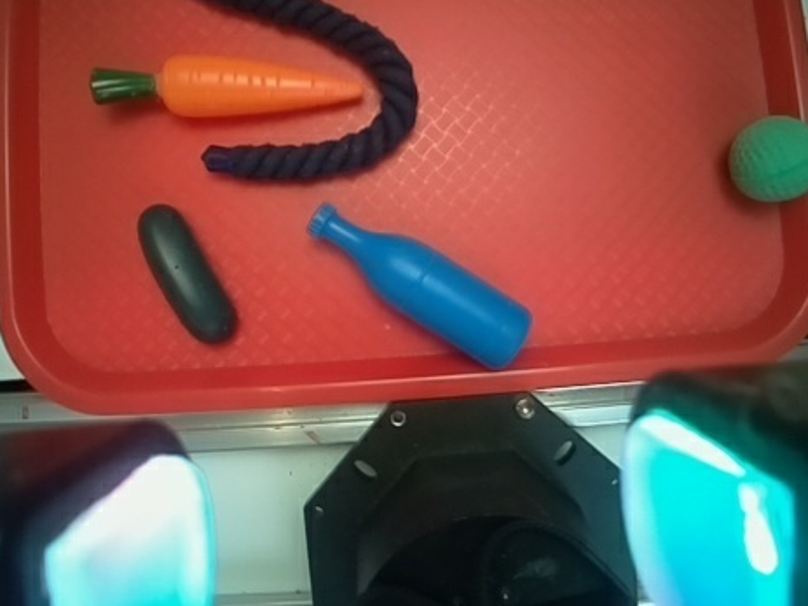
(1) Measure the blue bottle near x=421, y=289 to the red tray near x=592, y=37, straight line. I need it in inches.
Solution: Approx. 6.2 in.
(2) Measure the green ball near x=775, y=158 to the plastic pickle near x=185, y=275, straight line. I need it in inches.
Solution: Approx. 11.0 in.
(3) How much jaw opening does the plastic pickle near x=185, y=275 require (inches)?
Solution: Approx. 1.0 in.
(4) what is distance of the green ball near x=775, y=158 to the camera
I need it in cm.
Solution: Approx. 26.1 cm.
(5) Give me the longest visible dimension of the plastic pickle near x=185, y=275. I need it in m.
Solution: Approx. 0.072 m.
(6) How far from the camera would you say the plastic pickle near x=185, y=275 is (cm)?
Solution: Approx. 26.7 cm.
